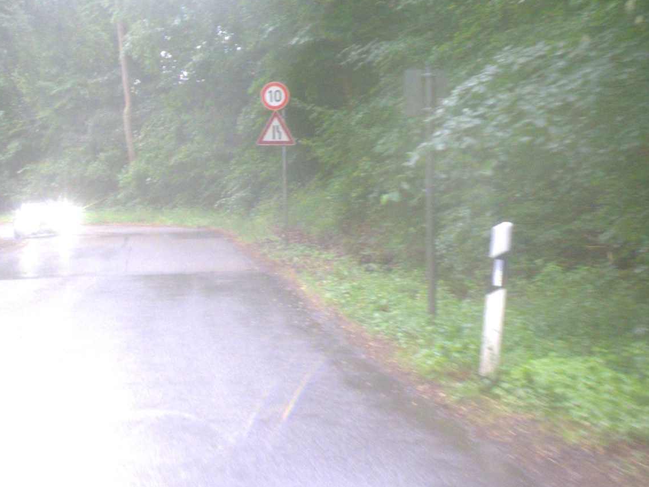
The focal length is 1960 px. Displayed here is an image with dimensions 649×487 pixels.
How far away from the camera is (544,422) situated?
1228cm

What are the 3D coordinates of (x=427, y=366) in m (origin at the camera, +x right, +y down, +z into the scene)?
(0.82, 0.97, 15.72)

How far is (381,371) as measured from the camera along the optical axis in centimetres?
1585

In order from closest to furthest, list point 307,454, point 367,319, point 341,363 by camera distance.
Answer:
point 307,454 → point 341,363 → point 367,319

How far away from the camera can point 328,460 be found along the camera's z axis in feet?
34.8

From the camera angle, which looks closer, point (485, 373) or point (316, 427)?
point (316, 427)

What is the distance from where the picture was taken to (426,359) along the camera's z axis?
52.4 ft

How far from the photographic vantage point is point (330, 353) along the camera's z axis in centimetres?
1727

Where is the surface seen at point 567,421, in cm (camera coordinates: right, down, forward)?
(144, 105, 1175)

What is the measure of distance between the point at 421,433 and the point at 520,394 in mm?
1376

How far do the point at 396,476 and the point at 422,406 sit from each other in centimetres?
300

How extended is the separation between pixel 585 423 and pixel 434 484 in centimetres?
214

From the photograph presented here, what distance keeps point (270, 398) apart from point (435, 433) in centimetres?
207

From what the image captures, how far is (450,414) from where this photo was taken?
1303 cm

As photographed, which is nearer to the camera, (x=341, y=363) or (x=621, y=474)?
(x=621, y=474)

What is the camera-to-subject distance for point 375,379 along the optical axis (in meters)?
15.1

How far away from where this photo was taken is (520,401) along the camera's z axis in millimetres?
13041

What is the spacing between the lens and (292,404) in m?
13.6

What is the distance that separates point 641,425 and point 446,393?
114 inches

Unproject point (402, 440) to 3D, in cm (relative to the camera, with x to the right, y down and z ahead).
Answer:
(45, 114, 1151)

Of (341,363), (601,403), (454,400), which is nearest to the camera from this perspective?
(601,403)

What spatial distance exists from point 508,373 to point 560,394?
0.52 m

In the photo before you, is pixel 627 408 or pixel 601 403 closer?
pixel 627 408
